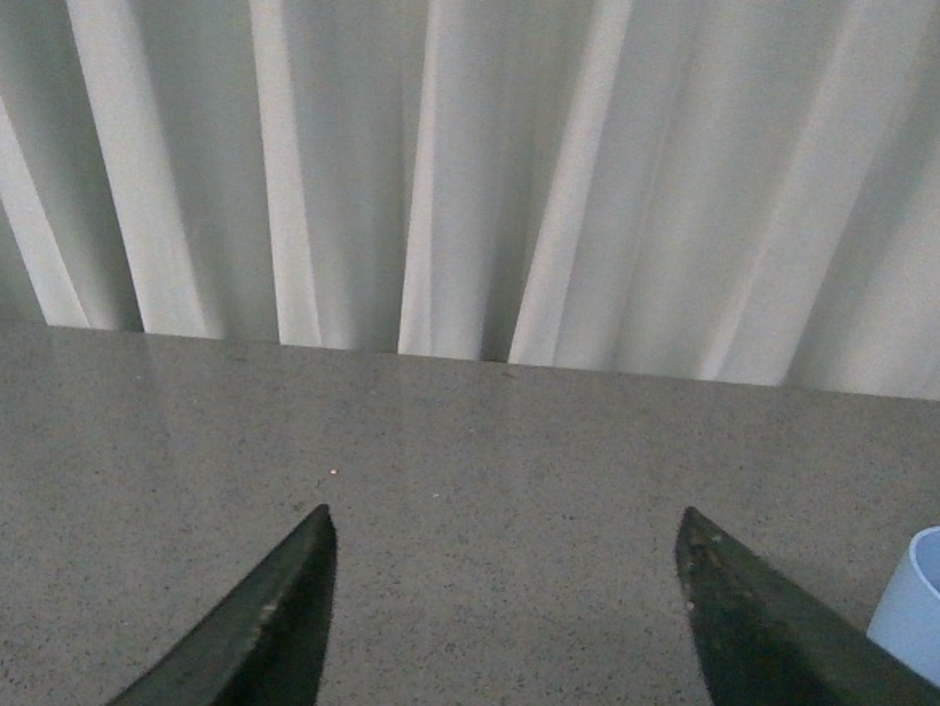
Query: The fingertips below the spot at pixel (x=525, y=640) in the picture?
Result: no
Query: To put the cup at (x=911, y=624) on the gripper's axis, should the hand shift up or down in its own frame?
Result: down
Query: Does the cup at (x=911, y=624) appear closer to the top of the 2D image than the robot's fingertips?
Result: no
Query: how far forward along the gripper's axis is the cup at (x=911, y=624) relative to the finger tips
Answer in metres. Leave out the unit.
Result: 0.141
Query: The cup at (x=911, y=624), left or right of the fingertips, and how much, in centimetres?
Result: right 23.0
